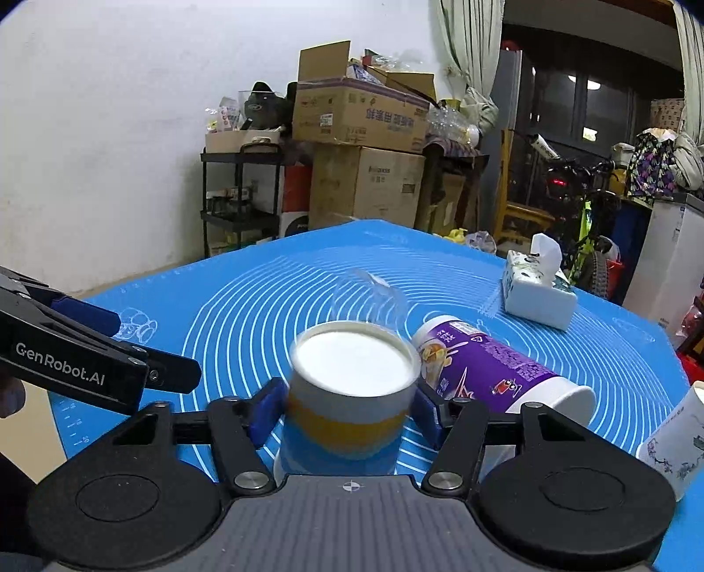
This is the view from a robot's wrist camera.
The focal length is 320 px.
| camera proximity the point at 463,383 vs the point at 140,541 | The point at 140,541. |
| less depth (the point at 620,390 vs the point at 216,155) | The point at 620,390. |
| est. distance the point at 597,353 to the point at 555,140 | 2984 mm. |
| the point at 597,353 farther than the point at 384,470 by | 181 mm. |
